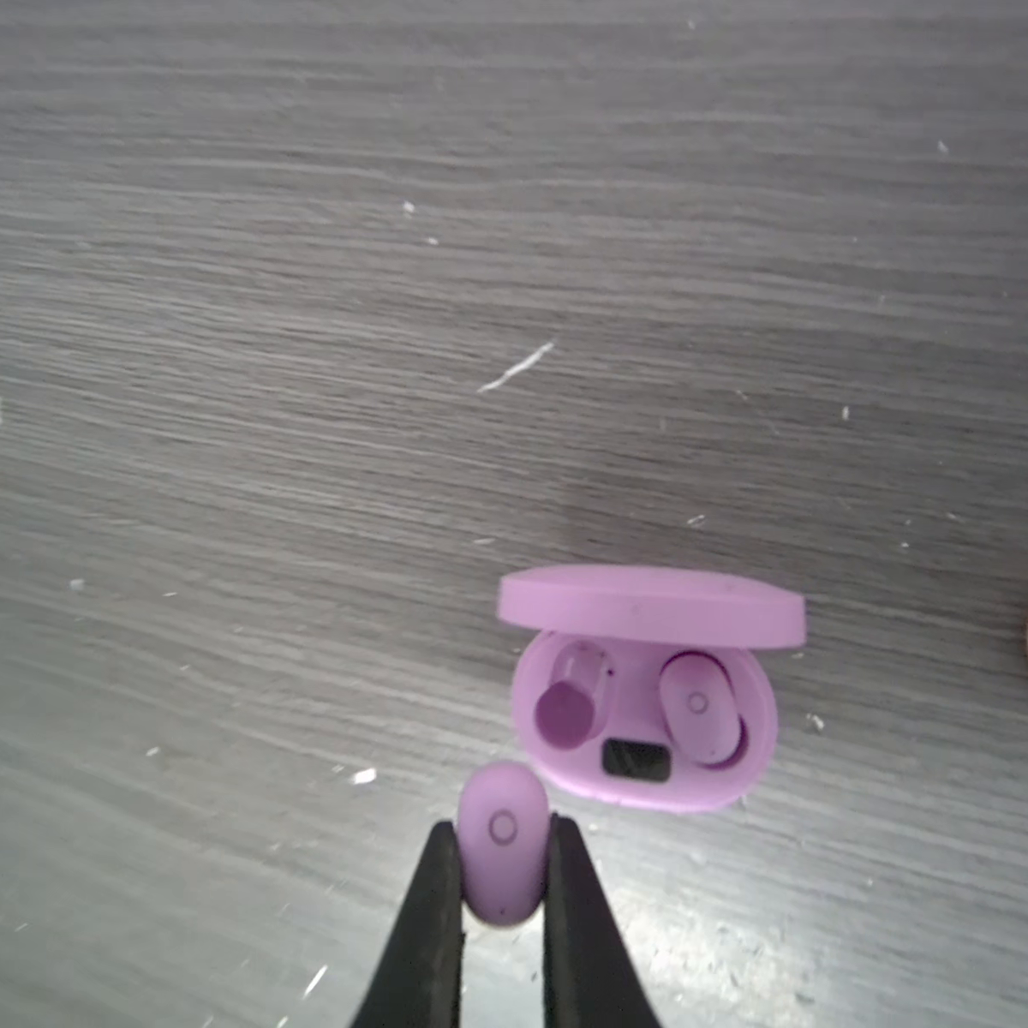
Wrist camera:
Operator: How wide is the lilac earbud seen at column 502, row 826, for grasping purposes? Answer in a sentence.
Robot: The span of the lilac earbud seen at column 502, row 826 from edge to edge is 1.3 cm.
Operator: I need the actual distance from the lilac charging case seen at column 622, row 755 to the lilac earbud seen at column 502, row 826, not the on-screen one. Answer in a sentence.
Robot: A straight line from the lilac charging case seen at column 622, row 755 to the lilac earbud seen at column 502, row 826 would be 5.2 cm long.
